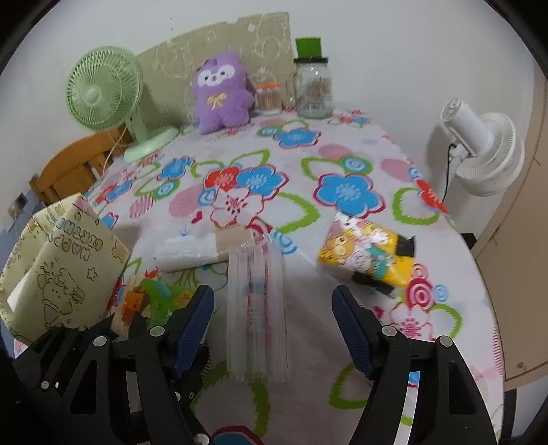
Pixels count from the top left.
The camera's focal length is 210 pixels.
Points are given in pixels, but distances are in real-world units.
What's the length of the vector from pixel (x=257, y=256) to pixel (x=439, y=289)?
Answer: 161 mm
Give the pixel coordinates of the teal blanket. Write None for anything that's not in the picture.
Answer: None
